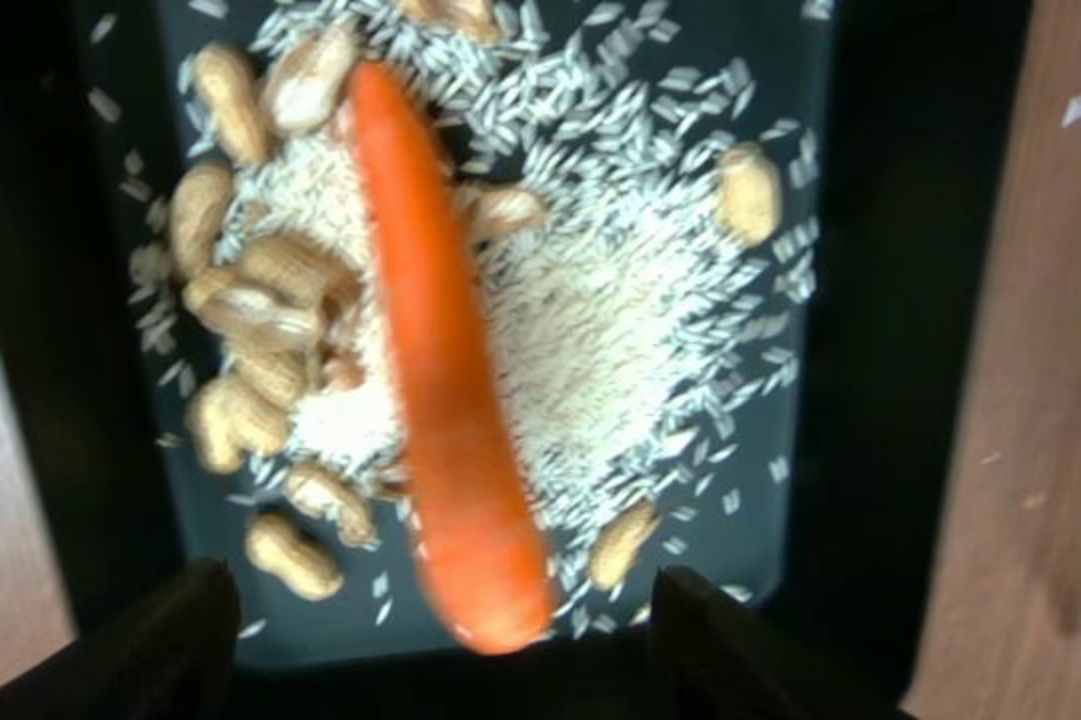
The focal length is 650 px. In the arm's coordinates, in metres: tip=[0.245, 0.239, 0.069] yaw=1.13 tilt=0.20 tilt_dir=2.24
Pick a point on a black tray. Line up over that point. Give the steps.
Black tray: pixel (917, 117)
Going straight down, the gripper lands at: (427, 495)
Offset right in the picture: about 0.102 m
Offset up in the picture: about 0.072 m
Picture right, in the arm's axes = (cos(yaw), sin(yaw)) = (cos(1.13), sin(1.13)) = (0.427, 0.904)
Picture up, in the arm's axes = (-sin(yaw), cos(yaw)) = (-0.904, 0.427)
Move = offset right * picture right + offset up * picture up = 0.102 * (0.427, 0.904) + 0.072 * (-0.904, 0.427) = (-0.022, 0.123) m
Target = tip + move = (0.245, 0.239) + (-0.022, 0.123) = (0.223, 0.362) m
Distance to move = sqrt((-0.022)^2 + 0.123^2) = 0.125 m
Lined up already (within 0.02 m)? 0.125 >= 0.02, so no
